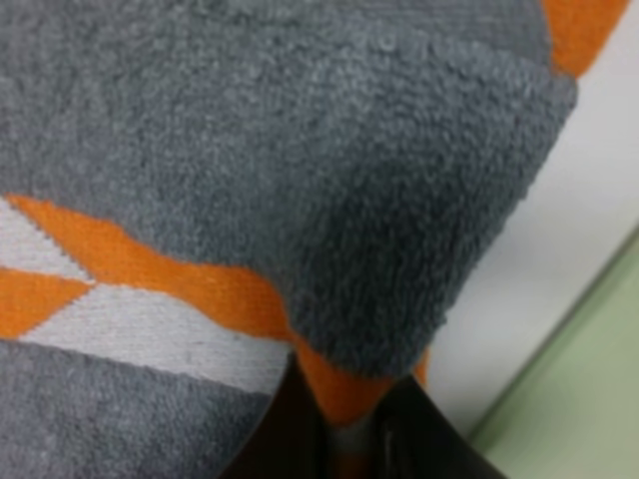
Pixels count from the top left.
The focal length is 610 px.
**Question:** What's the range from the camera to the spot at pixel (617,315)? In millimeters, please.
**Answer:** Roughly 215 mm.

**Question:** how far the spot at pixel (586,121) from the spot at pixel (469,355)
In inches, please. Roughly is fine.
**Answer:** Approximately 3 in.

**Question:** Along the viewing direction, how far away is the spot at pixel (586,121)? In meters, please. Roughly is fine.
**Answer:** Somewhere near 0.18 m.

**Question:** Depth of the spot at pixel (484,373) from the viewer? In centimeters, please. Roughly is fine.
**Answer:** I'd estimate 21 cm.

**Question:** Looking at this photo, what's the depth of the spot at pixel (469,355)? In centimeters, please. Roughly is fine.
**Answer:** Close to 20 cm.

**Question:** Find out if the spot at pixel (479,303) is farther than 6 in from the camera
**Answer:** yes

